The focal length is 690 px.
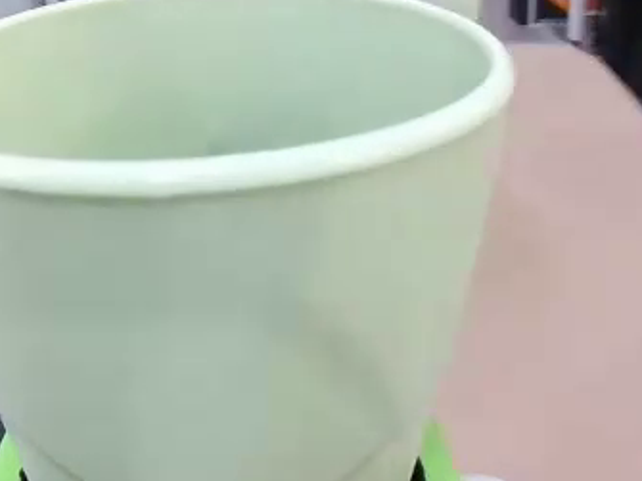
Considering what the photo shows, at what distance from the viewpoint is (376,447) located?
0.088 metres

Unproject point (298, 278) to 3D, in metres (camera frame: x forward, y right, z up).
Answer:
(0.064, -0.002, -0.004)

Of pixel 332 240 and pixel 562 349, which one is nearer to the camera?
pixel 332 240

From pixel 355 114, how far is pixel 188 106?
3.2cm

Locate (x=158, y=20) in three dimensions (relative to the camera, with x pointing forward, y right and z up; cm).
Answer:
(11.9, -2.9, 4.0)

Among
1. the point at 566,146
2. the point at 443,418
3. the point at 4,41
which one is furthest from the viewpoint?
the point at 566,146

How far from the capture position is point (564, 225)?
17.66 inches

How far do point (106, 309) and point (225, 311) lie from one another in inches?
0.44

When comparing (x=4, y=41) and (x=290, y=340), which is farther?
(x=4, y=41)

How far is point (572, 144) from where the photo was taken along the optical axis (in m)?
0.531

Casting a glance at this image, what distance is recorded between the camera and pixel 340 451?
8.4 centimetres

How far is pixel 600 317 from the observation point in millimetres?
379

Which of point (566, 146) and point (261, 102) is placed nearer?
point (261, 102)

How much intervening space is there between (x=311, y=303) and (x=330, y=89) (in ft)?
0.207

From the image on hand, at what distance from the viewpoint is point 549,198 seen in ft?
1.556

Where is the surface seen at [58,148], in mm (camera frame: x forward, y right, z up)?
(116, -46, 16)

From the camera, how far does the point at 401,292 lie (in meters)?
0.072

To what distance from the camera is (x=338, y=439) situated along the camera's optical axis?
0.082 metres

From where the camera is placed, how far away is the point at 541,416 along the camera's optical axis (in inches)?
12.90

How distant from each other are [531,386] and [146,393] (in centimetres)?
30.8

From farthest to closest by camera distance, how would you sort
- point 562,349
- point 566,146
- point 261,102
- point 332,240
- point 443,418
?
point 566,146 > point 562,349 > point 443,418 > point 261,102 > point 332,240

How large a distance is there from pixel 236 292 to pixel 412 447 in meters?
0.051

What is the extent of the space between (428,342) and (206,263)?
0.112ft
